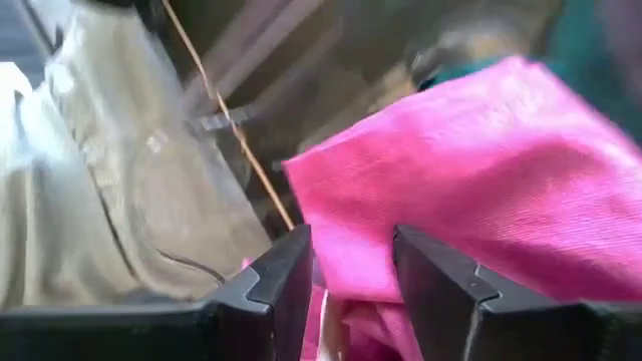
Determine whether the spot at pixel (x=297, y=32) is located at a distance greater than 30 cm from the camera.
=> No.
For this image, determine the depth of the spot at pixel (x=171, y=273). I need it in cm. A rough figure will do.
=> 50 cm.
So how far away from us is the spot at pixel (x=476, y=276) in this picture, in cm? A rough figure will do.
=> 7 cm.
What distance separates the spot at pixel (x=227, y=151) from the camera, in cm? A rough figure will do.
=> 25 cm.
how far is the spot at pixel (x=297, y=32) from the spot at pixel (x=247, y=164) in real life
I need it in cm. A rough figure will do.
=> 10 cm.
